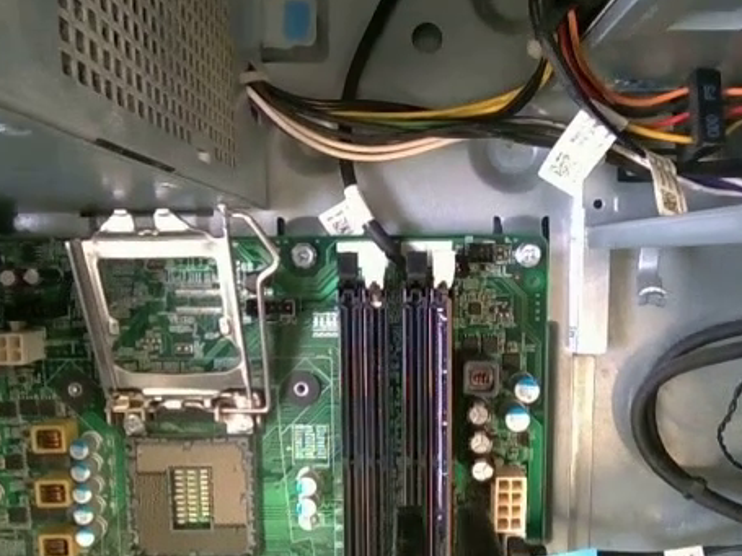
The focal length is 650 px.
To avoid crossing, the arm entering from the image's left edge should take which object, the ram at column 441, row 421 or the CPU socket at column 186, row 493?

the CPU socket

Consider two statements: the ram at column 441, row 421 is to the right of the CPU socket at column 186, row 493, and the ram at column 441, row 421 is to the left of the CPU socket at column 186, row 493. Which statement fails, the first claim or the second claim?

the second claim

